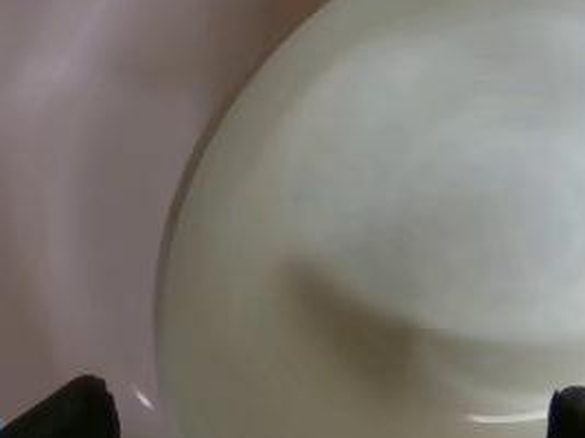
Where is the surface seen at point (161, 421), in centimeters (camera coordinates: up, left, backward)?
(-4.4, 2.8, -16.1)

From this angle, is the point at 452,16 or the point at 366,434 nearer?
the point at 452,16

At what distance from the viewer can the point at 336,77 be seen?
0.131 metres

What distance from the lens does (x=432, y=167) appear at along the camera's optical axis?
13.6 centimetres

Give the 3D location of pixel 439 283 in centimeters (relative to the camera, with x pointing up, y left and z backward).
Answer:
(-1.3, -3.0, -14.5)

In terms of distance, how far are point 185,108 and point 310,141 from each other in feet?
0.081

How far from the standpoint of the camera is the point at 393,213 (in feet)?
0.460

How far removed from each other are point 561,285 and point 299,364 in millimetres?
56

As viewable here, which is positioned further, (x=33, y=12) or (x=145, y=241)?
(x=145, y=241)

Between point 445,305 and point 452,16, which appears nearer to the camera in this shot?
point 452,16

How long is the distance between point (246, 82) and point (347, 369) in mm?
62

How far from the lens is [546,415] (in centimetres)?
15.2

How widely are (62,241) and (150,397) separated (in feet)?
0.129

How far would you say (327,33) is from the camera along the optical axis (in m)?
0.127

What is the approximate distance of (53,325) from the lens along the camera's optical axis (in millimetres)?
149

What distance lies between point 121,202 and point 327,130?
44mm

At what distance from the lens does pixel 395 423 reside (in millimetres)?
149

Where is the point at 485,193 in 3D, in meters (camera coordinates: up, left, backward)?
(0.005, -0.038, -0.138)

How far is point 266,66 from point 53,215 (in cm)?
5.2

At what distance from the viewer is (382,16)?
0.125 metres

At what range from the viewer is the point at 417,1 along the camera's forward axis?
0.123m
